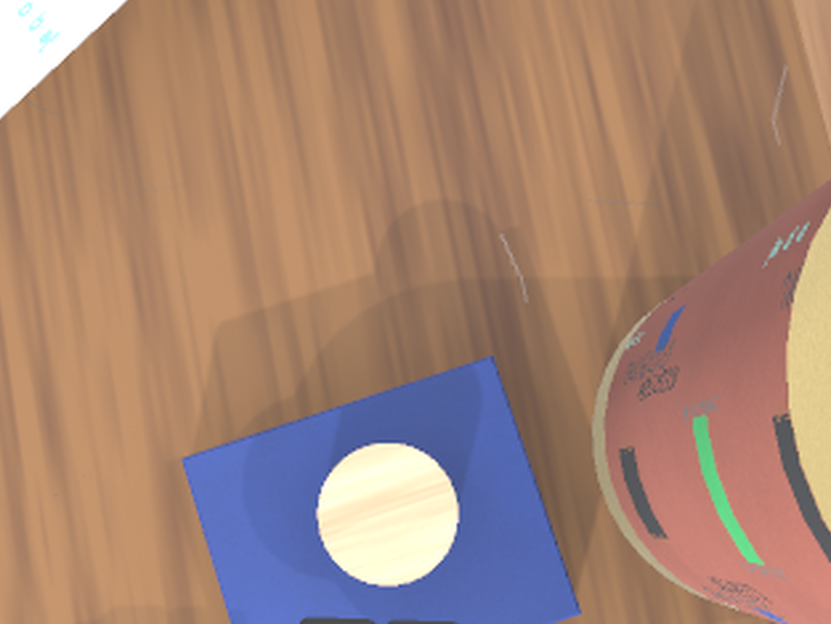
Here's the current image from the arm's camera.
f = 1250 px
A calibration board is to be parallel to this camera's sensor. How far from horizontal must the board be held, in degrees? 9
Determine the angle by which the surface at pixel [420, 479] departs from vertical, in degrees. 90
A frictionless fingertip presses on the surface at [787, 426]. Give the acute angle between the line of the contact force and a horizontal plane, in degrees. 1
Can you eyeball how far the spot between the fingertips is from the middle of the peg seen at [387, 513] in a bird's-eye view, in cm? 2
